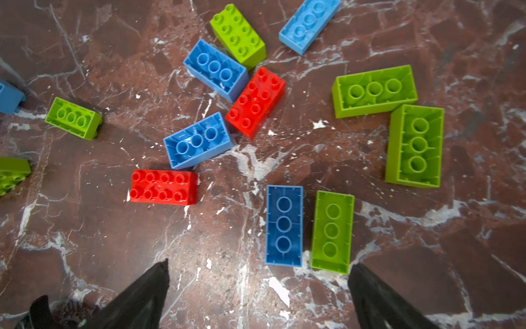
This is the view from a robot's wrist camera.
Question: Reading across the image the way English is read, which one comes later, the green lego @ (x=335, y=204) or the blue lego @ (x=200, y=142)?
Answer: The green lego.

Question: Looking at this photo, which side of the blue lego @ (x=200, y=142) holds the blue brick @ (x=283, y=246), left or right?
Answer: Right.

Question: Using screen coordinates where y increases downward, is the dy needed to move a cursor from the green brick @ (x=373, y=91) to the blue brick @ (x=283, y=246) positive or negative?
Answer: Positive.

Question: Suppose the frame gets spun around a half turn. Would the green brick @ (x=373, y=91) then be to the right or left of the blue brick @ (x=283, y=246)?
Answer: Left.

